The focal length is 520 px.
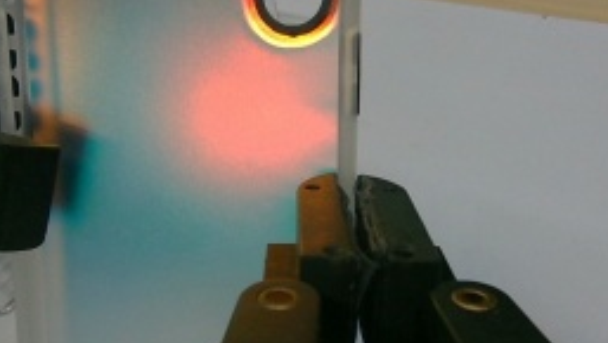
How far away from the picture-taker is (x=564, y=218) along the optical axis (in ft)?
0.770

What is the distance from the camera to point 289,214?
3.85 inches

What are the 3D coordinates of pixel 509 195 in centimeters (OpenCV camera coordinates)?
(10.0, 1.2, 25.0)

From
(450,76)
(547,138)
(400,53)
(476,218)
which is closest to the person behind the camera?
(476,218)

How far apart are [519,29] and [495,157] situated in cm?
12.0

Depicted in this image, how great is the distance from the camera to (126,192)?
99 millimetres

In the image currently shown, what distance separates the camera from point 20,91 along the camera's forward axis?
0.317ft

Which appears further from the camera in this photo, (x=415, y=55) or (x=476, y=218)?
(x=415, y=55)

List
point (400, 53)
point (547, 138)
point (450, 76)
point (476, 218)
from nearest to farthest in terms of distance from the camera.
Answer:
point (476, 218) < point (547, 138) < point (450, 76) < point (400, 53)

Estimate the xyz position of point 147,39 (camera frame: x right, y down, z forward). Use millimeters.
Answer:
(-28, -24, 94)

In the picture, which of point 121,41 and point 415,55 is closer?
point 121,41

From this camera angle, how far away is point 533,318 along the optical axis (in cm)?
20.6

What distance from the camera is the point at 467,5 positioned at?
0.371 meters

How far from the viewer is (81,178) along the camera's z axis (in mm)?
100

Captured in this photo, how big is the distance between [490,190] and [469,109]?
0.203 ft

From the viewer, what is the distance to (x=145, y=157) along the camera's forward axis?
0.098m

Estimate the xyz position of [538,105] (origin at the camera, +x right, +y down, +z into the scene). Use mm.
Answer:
(131, -37, 288)

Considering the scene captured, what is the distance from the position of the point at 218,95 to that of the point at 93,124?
0.025 meters

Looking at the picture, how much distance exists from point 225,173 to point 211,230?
0.45 inches

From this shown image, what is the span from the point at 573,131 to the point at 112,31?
0.816 ft

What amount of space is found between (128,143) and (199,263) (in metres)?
0.027

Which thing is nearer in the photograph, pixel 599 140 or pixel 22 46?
pixel 22 46

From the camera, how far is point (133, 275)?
0.101 meters
